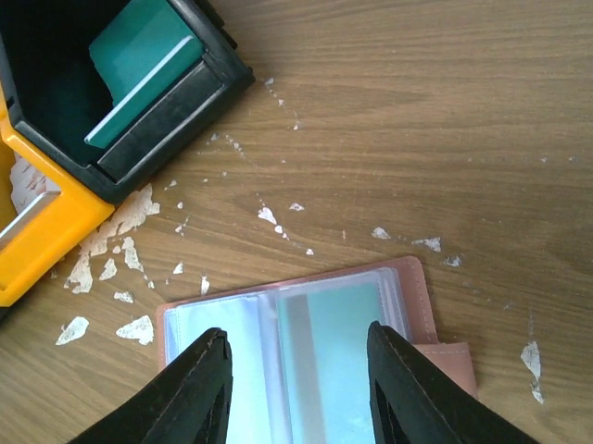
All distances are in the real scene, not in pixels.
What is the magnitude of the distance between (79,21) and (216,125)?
15.5 cm

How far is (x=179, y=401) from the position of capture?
6.2 centimetres

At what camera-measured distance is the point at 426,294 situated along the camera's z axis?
0.530ft

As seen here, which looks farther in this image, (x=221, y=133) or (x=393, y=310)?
(x=221, y=133)

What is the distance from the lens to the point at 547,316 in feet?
0.471

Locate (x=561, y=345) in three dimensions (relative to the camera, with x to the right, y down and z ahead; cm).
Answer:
(10.3, 4.8, 14.0)

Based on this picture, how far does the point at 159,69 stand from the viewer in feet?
0.621

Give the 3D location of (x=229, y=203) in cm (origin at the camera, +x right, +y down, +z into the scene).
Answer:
(-4.2, -1.3, 22.3)

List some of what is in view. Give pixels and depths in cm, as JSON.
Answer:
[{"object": "card holder", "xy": [412, 288], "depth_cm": 16.5}, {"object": "teal credit card", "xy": [338, 338], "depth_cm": 16.3}]

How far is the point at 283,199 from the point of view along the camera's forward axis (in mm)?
206

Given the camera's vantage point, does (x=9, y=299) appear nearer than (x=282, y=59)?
No

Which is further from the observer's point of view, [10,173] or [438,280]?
[10,173]

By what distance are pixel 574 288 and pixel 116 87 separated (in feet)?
1.003

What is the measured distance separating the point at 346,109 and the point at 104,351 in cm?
22.4

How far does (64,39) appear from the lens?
276 mm

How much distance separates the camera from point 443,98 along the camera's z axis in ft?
0.583

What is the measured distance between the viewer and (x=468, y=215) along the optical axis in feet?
0.535

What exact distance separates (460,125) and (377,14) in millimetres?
84
